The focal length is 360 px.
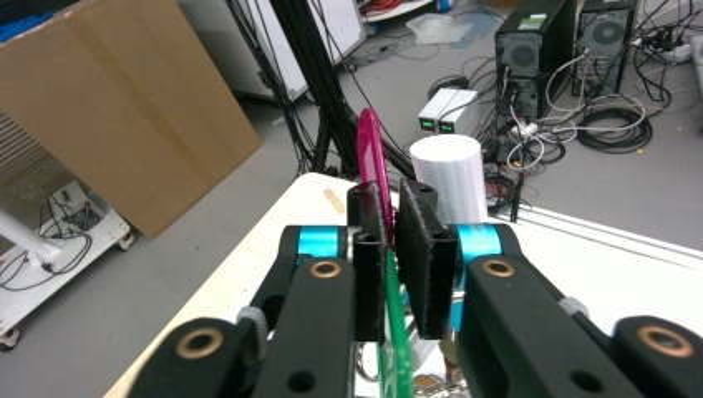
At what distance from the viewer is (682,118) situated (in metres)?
1.203

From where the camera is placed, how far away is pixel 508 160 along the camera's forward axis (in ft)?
4.264

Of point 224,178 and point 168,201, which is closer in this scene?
point 168,201

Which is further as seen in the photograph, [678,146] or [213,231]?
[213,231]

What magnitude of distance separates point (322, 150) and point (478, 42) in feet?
4.374

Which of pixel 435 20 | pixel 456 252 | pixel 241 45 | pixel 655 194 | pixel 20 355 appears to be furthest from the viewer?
pixel 435 20

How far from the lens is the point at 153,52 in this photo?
140.2 centimetres

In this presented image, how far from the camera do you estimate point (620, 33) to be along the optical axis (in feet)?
3.950

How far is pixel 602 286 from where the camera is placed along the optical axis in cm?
32.6

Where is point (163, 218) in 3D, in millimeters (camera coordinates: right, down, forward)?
(-861, 85, 1646)

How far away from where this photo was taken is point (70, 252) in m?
1.593

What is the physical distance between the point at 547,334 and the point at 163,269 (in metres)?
1.652

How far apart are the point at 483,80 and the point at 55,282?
210.0 centimetres

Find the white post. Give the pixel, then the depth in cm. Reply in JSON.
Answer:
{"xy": [448, 176], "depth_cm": 10.1}

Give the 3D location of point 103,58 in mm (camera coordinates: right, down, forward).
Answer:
(-895, -510, 1291)

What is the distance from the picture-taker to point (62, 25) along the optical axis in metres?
1.184

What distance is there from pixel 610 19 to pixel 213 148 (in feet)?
5.438

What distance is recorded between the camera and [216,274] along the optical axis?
0.494 meters
